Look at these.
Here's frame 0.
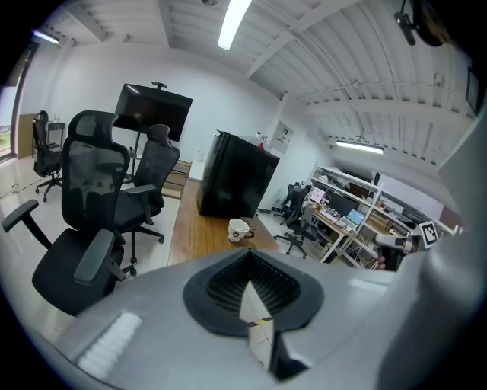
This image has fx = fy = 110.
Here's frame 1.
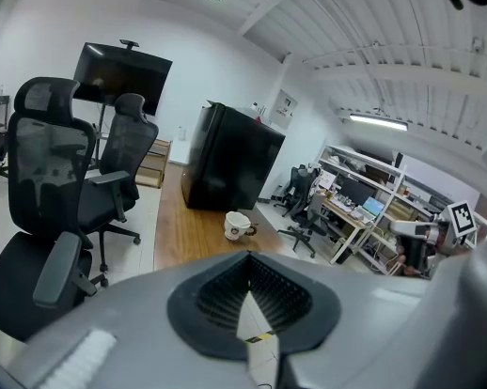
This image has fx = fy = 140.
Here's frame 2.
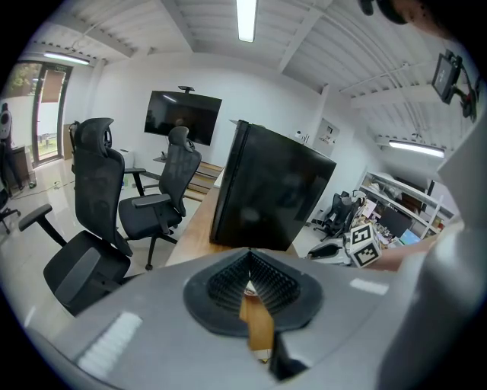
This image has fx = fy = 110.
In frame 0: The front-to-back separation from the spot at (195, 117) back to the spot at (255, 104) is 0.26 meters.
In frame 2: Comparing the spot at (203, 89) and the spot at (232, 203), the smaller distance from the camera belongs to the spot at (232, 203).
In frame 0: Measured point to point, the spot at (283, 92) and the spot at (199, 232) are 3.11 meters apart.
